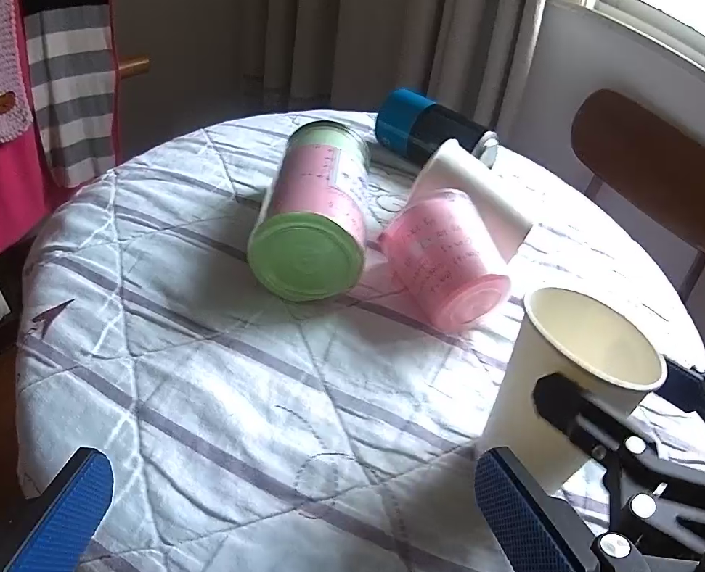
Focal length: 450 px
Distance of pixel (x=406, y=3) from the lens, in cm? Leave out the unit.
90.1
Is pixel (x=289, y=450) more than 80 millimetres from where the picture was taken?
yes
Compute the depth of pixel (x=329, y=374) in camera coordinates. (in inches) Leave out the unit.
9.3
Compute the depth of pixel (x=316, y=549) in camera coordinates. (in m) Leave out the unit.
0.166
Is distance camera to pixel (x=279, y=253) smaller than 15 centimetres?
no
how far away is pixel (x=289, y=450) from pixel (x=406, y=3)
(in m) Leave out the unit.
1.036
